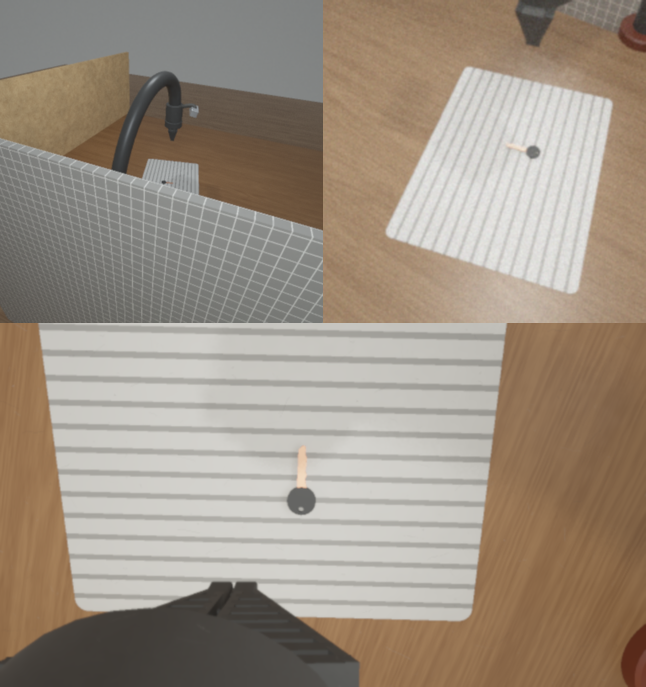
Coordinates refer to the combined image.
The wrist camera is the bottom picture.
<question>Say how far the tool tip is from the key.</question>
<answer>Around 20.7 cm</answer>
